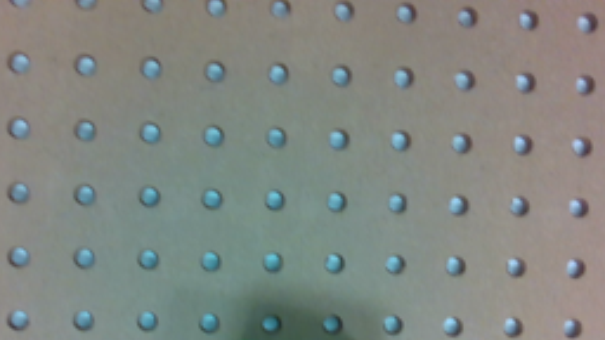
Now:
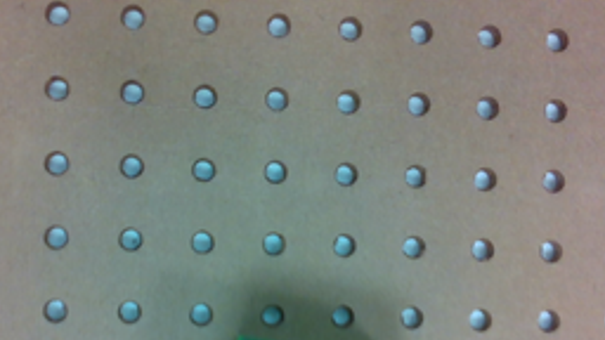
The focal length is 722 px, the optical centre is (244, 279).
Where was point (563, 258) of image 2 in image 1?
[527, 273]
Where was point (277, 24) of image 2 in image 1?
[277, 72]
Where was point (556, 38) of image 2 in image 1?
[525, 80]
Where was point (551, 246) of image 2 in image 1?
[517, 263]
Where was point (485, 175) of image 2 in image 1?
[459, 202]
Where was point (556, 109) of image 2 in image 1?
[523, 143]
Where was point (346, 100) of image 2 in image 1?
[337, 137]
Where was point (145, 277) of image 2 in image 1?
[161, 291]
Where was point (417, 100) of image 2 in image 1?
[399, 137]
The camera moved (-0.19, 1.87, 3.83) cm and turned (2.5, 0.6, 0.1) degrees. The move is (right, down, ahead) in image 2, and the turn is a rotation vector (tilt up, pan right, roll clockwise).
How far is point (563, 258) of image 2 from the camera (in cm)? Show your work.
Same point in image 1: (527, 273)
Lens distortion: small
With the camera's turn undone = (527, 273) rotated by (-2.5, -0.6, -0.1) degrees = (518, 304)
Shift in y = 304 − 258 = 46 px
Pixels from centre = 304 − 279 = 25 px
Depth = (focal length × move down − pixels from centre × move ahead) / shift = (722 × 1.87 − 25 × 3.83) / 46 = (1350.14 − 95.75) / 46 = 1254.39 / 46 = 27.3 cm
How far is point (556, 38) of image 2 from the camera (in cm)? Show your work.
Same point in image 1: (525, 80)
Lens distortion: small
With the camera's turn undone = (525, 80) rotated by (-2.5, -0.6, -0.1) degrees = (513, 114)
Shift in y = 114 − 38 = 76 px
Pixels from centre = 114 − 279 = -165 px
Depth = (focal length × move down − pixels from centre × move ahead) / shift = (722 × 1.87 − (-165) × 3.83) / 76 = (1350.14 − (-631.95)) / 76 = 1982.09 / 76 = 26.1 cm
